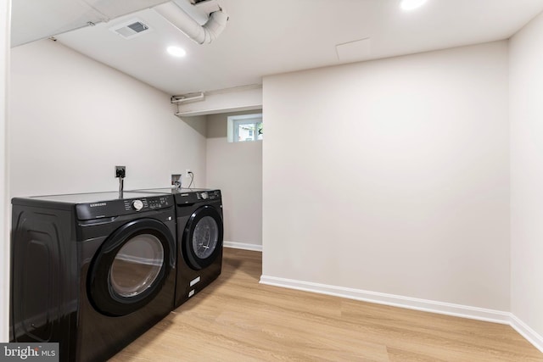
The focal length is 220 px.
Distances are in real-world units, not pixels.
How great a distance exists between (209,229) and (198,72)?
1.67m

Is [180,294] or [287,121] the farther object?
[287,121]

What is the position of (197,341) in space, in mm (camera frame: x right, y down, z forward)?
(-518, 1119, 1527)

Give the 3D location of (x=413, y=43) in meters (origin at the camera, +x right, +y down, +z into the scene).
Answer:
(1.16, -1.12, 1.79)

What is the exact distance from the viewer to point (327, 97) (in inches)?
86.1

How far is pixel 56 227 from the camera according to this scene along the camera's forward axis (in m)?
1.26

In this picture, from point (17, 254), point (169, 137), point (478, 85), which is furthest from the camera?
point (169, 137)

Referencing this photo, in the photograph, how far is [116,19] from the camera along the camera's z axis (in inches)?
59.9

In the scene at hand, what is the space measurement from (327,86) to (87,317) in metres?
2.54

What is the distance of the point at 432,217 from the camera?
190 centimetres

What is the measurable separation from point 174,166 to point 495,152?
3.38 m

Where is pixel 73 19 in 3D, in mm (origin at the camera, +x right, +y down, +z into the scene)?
(-1034, -842, 1143)

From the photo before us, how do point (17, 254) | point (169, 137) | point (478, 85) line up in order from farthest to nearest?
1. point (169, 137)
2. point (478, 85)
3. point (17, 254)

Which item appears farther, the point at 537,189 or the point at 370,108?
the point at 370,108

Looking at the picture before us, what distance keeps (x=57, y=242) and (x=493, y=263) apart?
10.1 ft

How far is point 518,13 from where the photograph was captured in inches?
57.2

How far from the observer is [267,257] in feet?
7.85

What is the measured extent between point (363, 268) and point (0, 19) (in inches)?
98.5

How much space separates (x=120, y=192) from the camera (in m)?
1.93

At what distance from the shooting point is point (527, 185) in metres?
1.56

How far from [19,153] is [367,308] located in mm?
2999

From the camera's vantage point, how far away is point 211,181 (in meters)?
3.73

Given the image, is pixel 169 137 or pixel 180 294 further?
pixel 169 137
